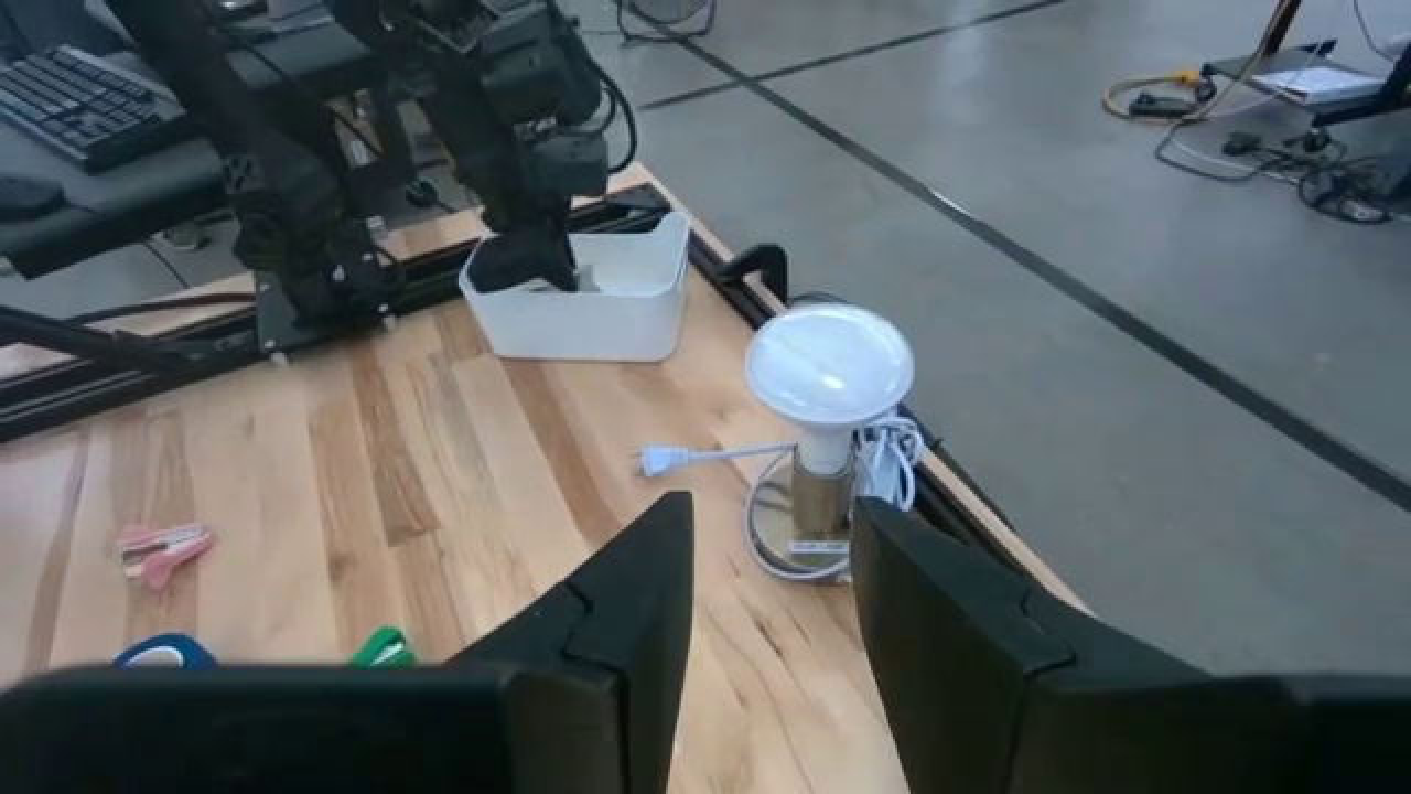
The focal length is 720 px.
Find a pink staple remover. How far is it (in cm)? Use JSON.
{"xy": [155, 550], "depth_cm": 53.6}
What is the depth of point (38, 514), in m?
0.574
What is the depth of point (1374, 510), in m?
1.506
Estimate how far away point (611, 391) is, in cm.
64.1
